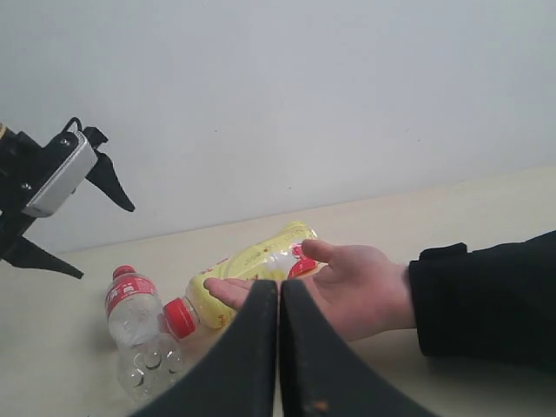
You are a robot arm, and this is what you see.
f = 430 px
* **the red cap at (178, 316) long side:** 0.040 metres
* **the red label at (132, 284)/the black sleeve farther from lens:** the red label
* **the red cap at (178, 316) measured width:** 0.024 metres
